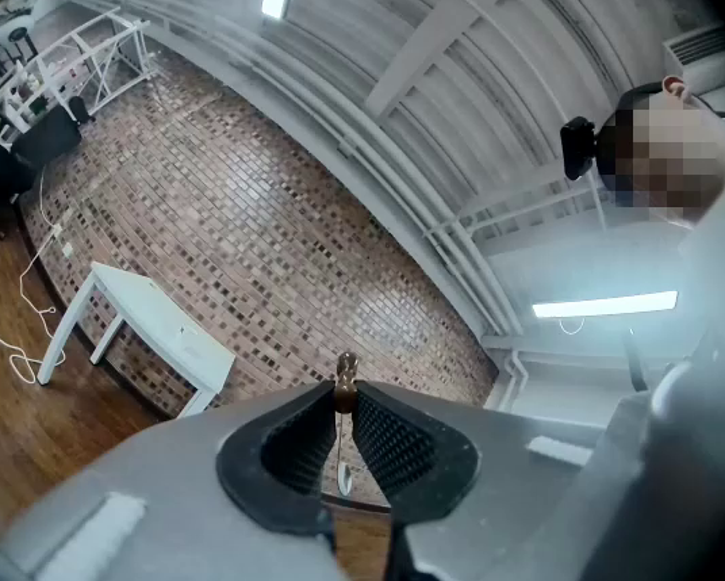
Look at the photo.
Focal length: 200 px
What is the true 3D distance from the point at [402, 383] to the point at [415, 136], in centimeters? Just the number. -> 230.2
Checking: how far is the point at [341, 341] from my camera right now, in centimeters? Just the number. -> 160.0
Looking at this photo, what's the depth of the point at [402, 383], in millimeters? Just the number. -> 1886
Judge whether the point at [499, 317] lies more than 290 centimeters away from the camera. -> No
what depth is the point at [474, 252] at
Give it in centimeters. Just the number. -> 176.1
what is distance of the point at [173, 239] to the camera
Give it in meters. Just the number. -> 1.025
